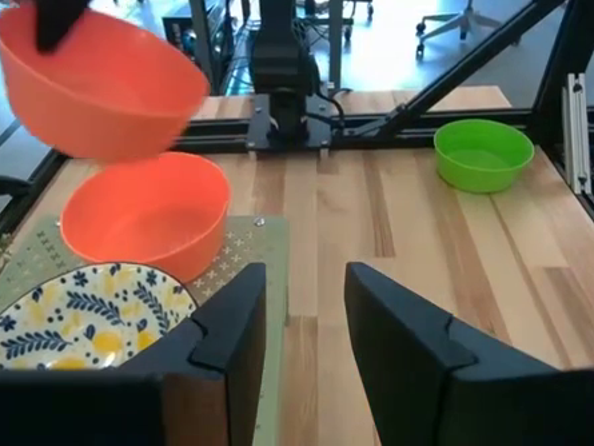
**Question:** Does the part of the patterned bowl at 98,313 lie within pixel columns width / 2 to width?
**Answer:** No

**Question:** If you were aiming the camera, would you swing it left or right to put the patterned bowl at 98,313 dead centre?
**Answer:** Left

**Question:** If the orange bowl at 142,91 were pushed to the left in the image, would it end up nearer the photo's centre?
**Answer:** No

